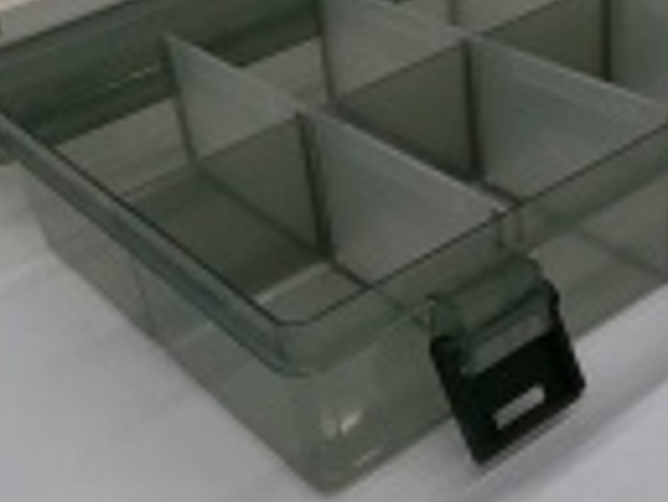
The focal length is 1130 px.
[INFO] camera-nearest of point (x=38, y=292) and point (x=401, y=416): point (x=401, y=416)
[INFO] dist point (x=665, y=261) to point (x=634, y=292) (millimeters): 10
[INFO] depth of point (x=665, y=261) (millimeters): 242
[INFO] point (x=447, y=43) depth (from camera) (millimeters): 275
